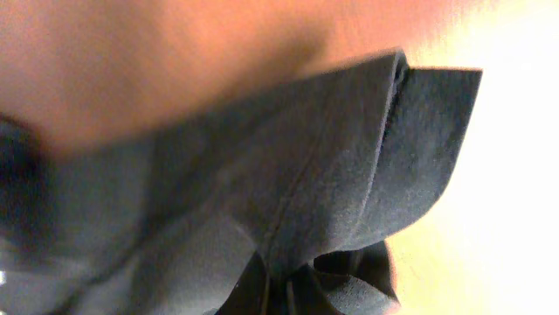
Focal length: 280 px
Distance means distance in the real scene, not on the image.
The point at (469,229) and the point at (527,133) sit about 6 cm from each other.
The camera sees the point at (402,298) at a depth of 20 cm.
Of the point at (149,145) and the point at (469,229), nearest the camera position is the point at (469,229).
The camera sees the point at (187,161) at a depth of 22 cm.
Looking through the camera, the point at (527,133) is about 16 cm away.
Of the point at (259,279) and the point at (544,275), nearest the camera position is the point at (259,279).
